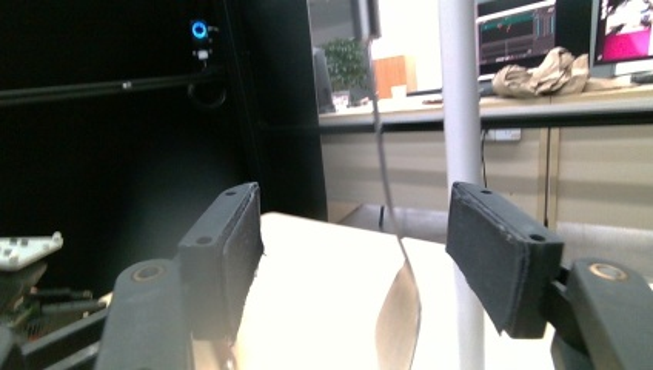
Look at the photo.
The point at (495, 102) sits 1.27 meters from the camera.
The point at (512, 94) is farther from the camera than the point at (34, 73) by 0.22 meters.
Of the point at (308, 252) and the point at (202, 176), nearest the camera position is the point at (308, 252).
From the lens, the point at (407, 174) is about 1.59 meters away.
